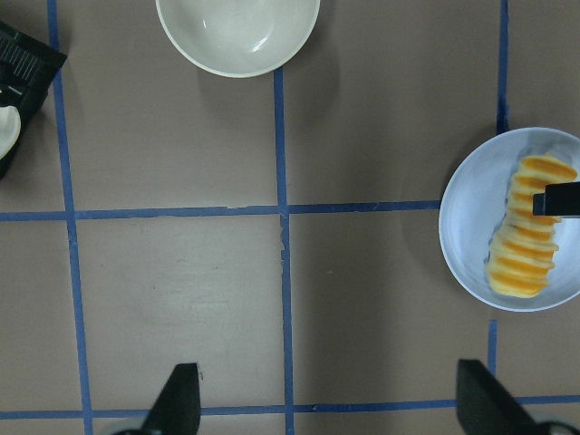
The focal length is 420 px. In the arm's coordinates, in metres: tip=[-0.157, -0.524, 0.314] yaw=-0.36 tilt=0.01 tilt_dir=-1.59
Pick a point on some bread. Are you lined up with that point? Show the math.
Bread: pixel (522, 248)
Where the gripper would land: (302, 237)
Error right in the image ≈ 0.229 m
Error up in the image ≈ -0.008 m
Image right, in the arm's axes = (cos(yaw), sin(yaw)) = (cos(-0.36), sin(-0.36)) = (0.936, -0.352)
Image up, in the arm's axes = (-sin(yaw), cos(yaw)) = (0.352, 0.936)
Move = error right * image right + error up * image up = 0.229 * (0.936, -0.352) + (-0.008) * (0.352, 0.936) = (0.212, -0.088) m
Goal = tip + move = (-0.157, -0.524) + (0.212, -0.088) = (0.055, -0.612) m
Length of the move = sqrt(0.212^2 + (-0.088)^2) = 0.230 m
Lined up (within 0.02 m)? 0.230 >= 0.02, so no
